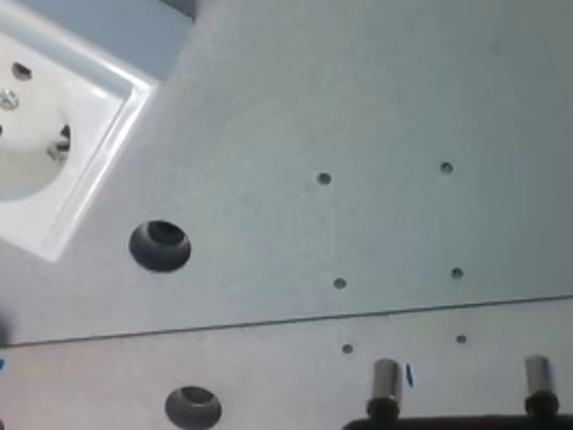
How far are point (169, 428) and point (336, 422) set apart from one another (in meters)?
0.05

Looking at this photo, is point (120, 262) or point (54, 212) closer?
point (54, 212)

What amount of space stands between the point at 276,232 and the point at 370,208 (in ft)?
0.10

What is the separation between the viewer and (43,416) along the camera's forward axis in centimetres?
42.7

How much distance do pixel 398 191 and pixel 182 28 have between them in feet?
0.26

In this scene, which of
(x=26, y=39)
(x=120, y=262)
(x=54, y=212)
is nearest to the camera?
(x=26, y=39)

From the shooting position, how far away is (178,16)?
1.168 feet

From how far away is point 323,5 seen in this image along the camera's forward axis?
0.35 metres

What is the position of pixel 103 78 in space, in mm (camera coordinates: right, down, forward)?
(-43, -33, 317)

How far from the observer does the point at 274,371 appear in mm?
412

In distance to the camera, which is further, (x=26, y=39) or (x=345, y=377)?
(x=345, y=377)

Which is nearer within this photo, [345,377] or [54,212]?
[54,212]

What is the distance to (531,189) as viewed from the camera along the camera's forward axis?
375 mm

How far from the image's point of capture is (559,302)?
1.288 feet

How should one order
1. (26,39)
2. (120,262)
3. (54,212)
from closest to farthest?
(26,39), (54,212), (120,262)

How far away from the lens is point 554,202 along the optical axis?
376 mm

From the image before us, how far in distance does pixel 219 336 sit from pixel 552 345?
0.10 m

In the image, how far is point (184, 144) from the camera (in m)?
0.38

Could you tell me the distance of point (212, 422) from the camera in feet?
1.39

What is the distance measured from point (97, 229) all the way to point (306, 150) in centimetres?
6.7

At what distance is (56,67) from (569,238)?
6.22 inches

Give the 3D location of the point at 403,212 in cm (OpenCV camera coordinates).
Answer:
(3.4, -0.1, 38.2)

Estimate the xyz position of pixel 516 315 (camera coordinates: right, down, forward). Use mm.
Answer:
(70, 31, 396)
